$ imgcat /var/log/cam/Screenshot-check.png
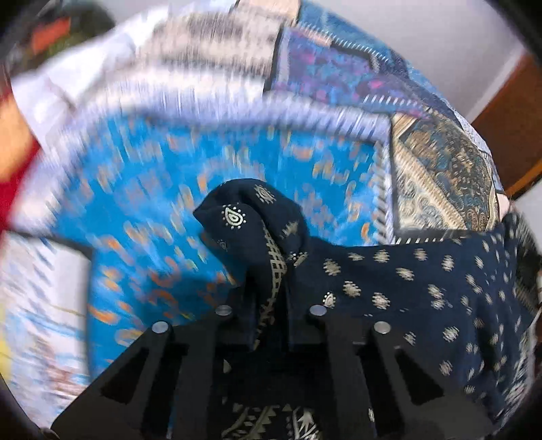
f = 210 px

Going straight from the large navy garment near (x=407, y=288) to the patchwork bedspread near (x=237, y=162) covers 0.16 m.
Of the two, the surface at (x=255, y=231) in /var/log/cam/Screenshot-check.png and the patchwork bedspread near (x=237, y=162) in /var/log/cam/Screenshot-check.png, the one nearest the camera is the surface at (x=255, y=231) in /var/log/cam/Screenshot-check.png.
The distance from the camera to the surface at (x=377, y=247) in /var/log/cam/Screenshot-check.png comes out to 0.15 m.
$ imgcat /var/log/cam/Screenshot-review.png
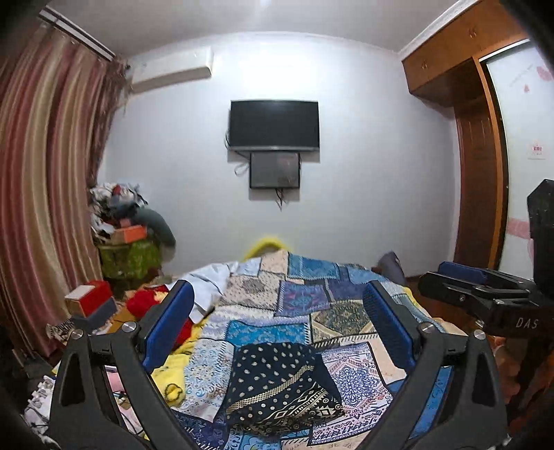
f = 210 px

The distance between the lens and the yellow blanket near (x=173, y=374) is 0.35 m.
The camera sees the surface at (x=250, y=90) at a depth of 1.60 m.
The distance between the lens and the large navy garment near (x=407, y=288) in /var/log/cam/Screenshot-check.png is 0.12 m.
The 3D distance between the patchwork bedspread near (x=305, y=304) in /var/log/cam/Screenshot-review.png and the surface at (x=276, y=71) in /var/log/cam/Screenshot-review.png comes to 1.88 m.
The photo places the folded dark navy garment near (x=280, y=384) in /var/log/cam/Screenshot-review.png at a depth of 0.35 m.
